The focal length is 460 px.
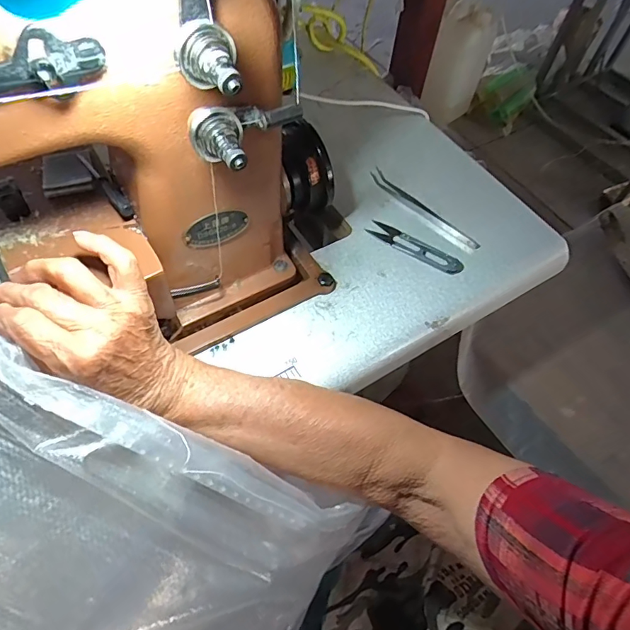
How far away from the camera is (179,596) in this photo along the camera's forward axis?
29.7 centimetres

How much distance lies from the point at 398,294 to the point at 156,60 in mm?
290

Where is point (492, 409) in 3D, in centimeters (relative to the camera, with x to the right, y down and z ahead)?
(23.8, 12.7, 61.2)

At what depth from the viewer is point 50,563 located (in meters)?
0.27

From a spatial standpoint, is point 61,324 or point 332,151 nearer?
point 61,324

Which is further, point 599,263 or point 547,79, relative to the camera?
point 547,79

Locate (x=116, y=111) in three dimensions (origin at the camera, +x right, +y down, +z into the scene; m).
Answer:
(-0.108, -0.110, 0.247)

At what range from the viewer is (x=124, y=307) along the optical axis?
29.9cm

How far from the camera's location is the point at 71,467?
0.906 feet

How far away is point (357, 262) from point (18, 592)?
1.199 ft

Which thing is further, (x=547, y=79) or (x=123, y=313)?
(x=547, y=79)

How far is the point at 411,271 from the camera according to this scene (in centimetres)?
46.3

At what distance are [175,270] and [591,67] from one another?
8.527 feet

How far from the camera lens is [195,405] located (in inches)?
12.97

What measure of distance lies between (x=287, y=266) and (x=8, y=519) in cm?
28.4

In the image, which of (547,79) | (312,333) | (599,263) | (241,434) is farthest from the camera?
(547,79)

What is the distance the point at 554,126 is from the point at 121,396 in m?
1.83

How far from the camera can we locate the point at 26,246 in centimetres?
32.6

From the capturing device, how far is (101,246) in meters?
0.30

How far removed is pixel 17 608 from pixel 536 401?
1.964 feet

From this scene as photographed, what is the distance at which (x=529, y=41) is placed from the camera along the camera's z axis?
201.2 cm

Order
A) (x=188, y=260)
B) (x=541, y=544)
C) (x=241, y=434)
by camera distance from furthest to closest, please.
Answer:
(x=188, y=260) → (x=241, y=434) → (x=541, y=544)

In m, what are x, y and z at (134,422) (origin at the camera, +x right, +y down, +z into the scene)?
(-0.114, 0.069, 0.289)
